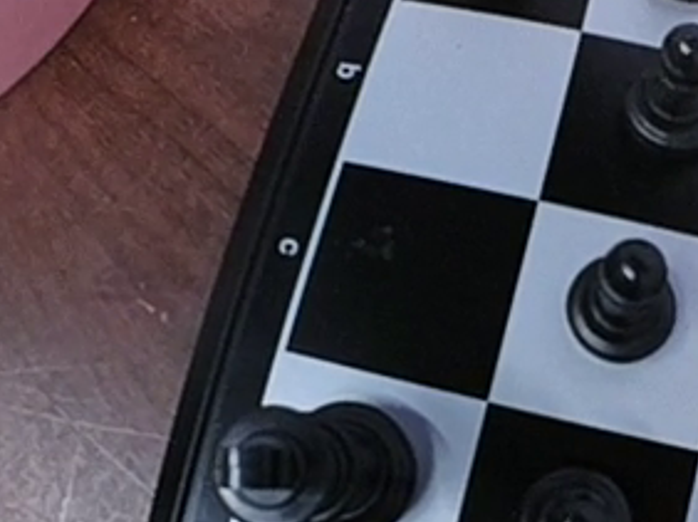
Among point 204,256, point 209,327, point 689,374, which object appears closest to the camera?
point 689,374

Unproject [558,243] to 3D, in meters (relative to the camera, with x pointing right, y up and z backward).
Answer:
(0.031, 0.003, -0.122)

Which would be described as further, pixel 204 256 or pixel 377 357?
pixel 204 256

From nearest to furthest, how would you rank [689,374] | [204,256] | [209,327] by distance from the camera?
[689,374] → [209,327] → [204,256]

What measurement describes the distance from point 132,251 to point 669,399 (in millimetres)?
100

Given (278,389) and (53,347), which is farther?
(53,347)

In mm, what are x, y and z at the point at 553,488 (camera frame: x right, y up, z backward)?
(27, -30, -107)

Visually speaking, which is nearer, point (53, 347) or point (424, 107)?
point (424, 107)

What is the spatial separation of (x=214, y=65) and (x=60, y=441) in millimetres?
78

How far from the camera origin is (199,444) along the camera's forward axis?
126mm

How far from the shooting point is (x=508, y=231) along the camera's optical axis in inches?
4.91

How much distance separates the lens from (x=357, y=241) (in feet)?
0.425

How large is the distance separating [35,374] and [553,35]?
0.370 feet

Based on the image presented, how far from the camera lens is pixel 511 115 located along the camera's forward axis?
13.0 centimetres

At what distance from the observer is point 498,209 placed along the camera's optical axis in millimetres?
126

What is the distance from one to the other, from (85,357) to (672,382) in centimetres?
10.4

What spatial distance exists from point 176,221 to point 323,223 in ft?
0.125

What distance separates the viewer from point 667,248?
11.9 centimetres

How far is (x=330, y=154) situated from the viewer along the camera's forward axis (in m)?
0.135

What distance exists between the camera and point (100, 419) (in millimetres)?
149

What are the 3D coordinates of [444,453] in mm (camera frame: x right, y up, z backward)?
(13, -27, -117)

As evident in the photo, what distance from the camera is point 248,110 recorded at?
16.1 cm

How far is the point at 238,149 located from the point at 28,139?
0.165 ft
